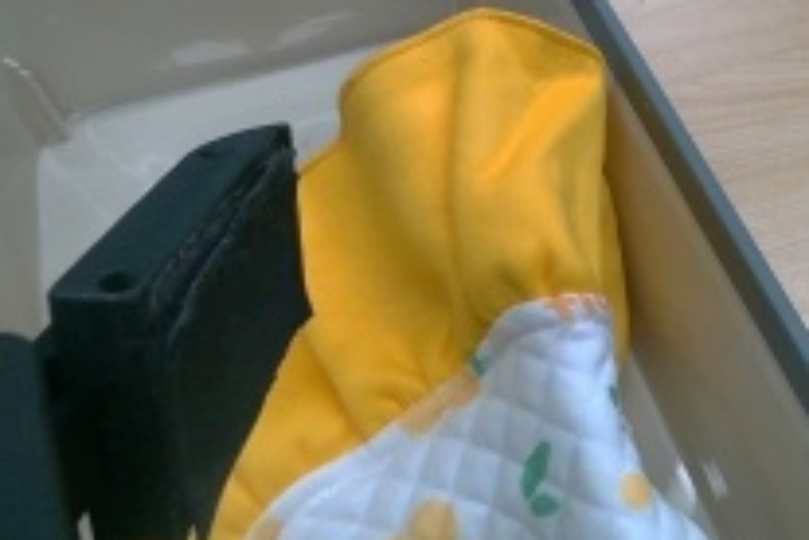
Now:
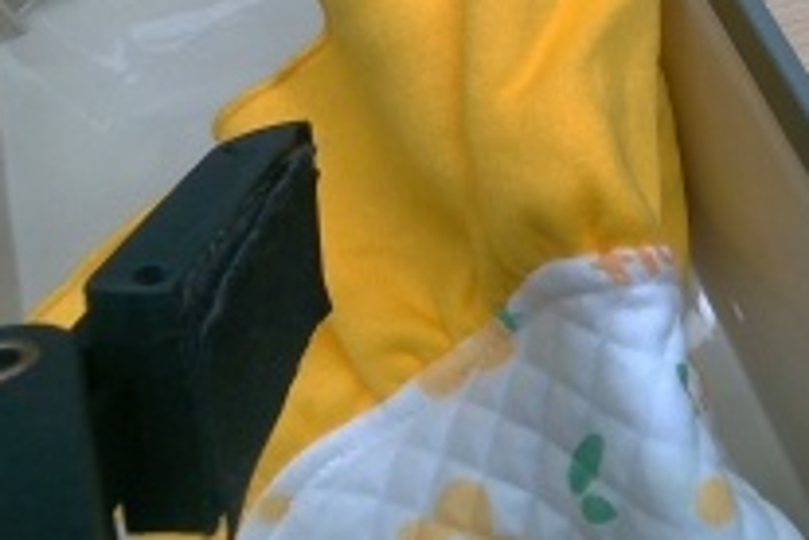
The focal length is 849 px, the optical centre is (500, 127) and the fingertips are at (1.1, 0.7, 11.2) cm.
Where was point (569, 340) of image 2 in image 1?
[525, 369]
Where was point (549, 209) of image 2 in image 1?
[514, 262]
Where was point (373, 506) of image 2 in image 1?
[354, 531]
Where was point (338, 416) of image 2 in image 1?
[328, 453]
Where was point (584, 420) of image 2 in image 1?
[535, 433]
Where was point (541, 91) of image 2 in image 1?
[511, 176]
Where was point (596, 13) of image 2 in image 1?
[554, 124]
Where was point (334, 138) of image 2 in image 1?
[336, 224]
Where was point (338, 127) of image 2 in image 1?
[341, 214]
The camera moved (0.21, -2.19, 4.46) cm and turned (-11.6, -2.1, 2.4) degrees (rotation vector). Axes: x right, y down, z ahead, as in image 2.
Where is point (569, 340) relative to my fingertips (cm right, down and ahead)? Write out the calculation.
Same point in image 1: (525, 369)
Lens distortion: small
Corrected for the turn = (525, 369) rotated by (11.6, 2.1, -2.4) degrees = (561, 189)
Shift in y = 189 - 340 = -151 px
Pixels from centre = 189 - 127 = 62 px
Depth = (focal length * move down - pixels from centre * move ahead) / shift = (849 * (-2.19) - 62 * 4.46) / (-151) = (-1859.31 - 276.52) / (-151) = -2135.83 / (-151) = 14.1 cm
Right of the camera = (x - centre x) * depth / focal length = (569 - 500) * 14.1 / 849 = 1.1 cm
Down from the camera = (y - centre y) * depth / focal length = (340 - 127) * 14.1 / 849 = 3.5 cm
Offset = (right, down, depth) - fingertips = (1.1, 3.5, 14.1) - (1.1, 0.7, 11.2) = (0.0, 2.8, 2.9) cm
If I closed now, would that point be between the fingertips? no
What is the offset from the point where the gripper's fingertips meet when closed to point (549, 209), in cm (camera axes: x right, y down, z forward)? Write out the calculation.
Same point in image 1: (514, 262)
Lens distortion: small
Corrected for the turn = (514, 262) rotated by (11.6, 2.1, -2.4) degrees = (547, 88)
Shift in y = 88 - 209 = -121 px
Pixels from centre = 88 - 127 = -39 px
Depth = (focal length * move down - pixels from centre * move ahead) / shift = (849 * (-2.19) - (-39) * 4.46) / (-121) = (-1859.31 - (-173.94)) / (-121) = -1685.37 / (-121) = 13.9 cm
Right of the camera = (x - centre x) * depth / focal length = (549 - 500) * 13.9 / 849 = 0.8 cm
Down from the camera = (y - centre y) * depth / focal length = (209 - 127) * 13.9 / 849 = 1.3 cm
Offset = (right, down, depth) - fingertips = (0.8, 1.3, 13.9) - (1.1, 0.7, 11.2) = (-0.3, 0.6, 2.7) cm
If I closed now, would that point be between the fingertips? no
